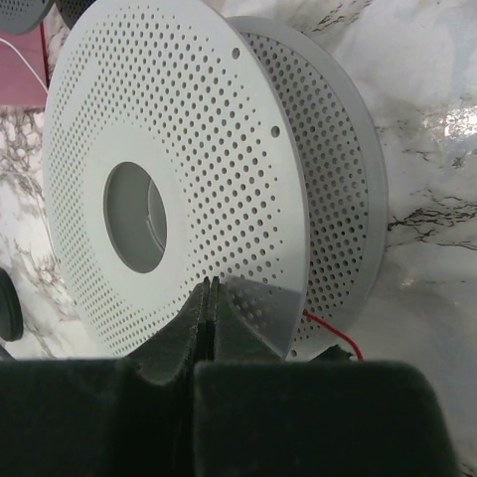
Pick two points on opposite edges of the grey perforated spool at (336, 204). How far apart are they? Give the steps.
Physical size ≈ 13.4 cm
Opposite edges: (290, 28), (363, 305)
Size in the image = √((363 - 290)² + (305 - 28)²) = 286 px
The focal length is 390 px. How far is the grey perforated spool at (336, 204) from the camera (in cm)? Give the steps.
Distance from the camera = focal length × physical size / size in the image = 390 × 13.4 / 286 = 18.3 cm
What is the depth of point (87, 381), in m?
0.033
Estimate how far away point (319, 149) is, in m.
0.180
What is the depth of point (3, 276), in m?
0.568
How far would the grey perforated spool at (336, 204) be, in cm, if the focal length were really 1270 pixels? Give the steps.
Distance from the camera = focal length × physical size / size in the image = 1270 × 13.4 / 286 = 59.5 cm
